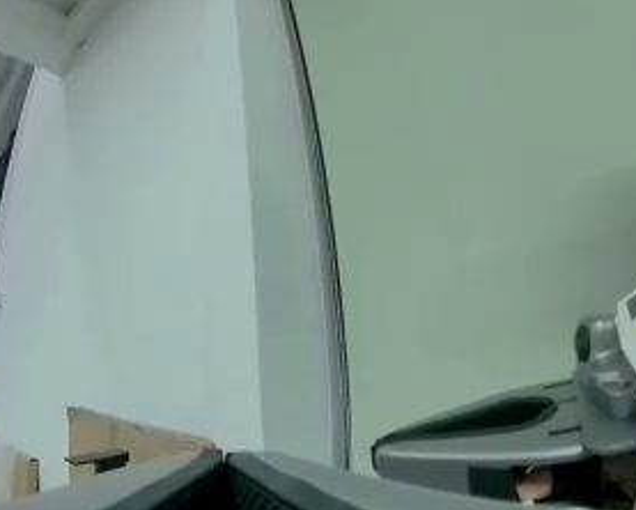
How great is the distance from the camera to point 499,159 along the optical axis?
1.854 feet

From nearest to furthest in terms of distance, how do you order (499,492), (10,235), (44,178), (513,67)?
(499,492) < (513,67) < (44,178) < (10,235)

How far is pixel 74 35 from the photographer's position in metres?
1.38

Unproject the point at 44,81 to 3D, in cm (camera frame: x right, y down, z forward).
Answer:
(-190.0, -135.2, 189.5)

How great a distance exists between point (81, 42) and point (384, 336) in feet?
6.73

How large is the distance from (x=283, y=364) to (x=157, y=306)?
11.80 inches

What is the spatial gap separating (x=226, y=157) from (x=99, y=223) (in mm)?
547

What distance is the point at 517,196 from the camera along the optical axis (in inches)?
21.24

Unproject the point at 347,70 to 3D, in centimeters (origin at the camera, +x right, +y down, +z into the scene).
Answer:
(8.0, -41.3, 75.4)

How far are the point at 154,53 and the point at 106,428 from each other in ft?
3.51

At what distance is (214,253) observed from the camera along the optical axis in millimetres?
531

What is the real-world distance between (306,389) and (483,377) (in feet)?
0.88

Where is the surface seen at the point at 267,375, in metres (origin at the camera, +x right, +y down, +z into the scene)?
(-0.064, 0.164, 0.451)

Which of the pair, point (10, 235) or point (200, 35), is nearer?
point (200, 35)

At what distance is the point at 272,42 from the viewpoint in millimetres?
764

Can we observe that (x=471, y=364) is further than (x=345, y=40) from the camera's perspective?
No

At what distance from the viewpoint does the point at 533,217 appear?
52.2 centimetres

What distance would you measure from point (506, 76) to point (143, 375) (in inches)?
34.72

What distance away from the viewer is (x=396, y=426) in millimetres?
536

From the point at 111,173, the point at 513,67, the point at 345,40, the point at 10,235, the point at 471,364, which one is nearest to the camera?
the point at 471,364

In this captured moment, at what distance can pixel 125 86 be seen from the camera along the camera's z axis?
983mm

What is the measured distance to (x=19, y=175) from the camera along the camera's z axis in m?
1.71

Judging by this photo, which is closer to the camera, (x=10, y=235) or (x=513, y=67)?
(x=513, y=67)
